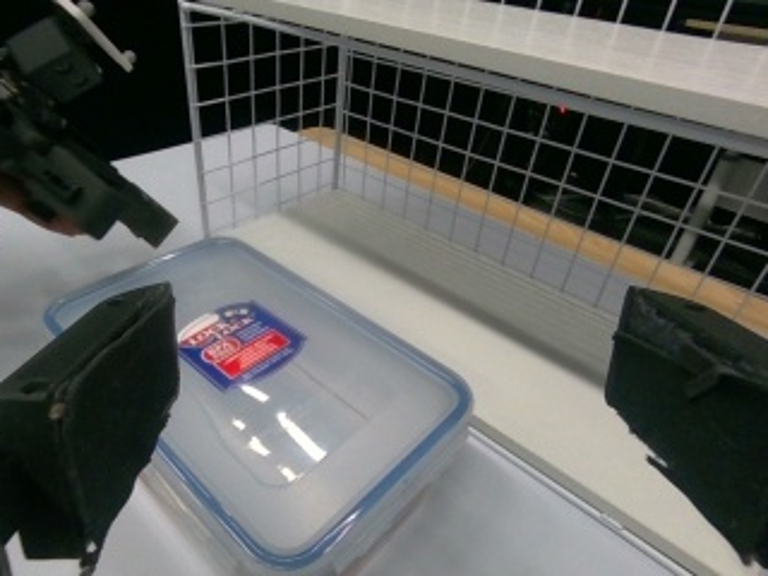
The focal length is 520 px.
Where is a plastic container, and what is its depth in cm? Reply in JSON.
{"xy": [318, 426], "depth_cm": 21.1}
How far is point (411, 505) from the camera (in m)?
0.259
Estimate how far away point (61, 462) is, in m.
0.061
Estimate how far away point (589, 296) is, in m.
0.405
